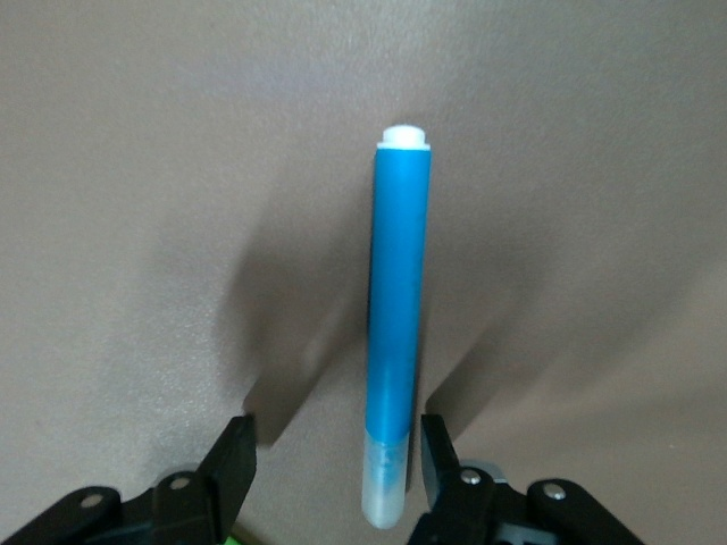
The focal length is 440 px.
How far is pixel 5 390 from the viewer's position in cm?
15.3

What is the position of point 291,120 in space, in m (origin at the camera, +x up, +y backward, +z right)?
(0.045, -0.129, -0.022)

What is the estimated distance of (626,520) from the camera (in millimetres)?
165

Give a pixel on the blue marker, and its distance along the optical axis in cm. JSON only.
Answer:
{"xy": [395, 329], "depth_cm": 13.4}

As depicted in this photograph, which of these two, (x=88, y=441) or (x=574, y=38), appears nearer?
(x=574, y=38)

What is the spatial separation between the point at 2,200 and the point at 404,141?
4.95 inches

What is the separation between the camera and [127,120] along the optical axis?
13.0 cm

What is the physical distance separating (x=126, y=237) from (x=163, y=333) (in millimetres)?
33

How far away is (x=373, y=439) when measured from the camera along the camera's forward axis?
0.148m

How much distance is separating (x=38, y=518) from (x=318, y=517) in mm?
95

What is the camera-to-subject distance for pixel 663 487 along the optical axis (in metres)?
0.161

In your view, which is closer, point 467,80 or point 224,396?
point 467,80

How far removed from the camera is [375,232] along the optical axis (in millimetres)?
132

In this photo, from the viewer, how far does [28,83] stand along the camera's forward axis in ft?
0.417

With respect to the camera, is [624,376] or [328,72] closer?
[328,72]

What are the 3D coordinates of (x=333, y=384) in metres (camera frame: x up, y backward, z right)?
(-0.038, -0.151, -0.011)

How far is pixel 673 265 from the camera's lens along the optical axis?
139mm

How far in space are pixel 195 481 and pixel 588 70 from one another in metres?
0.156
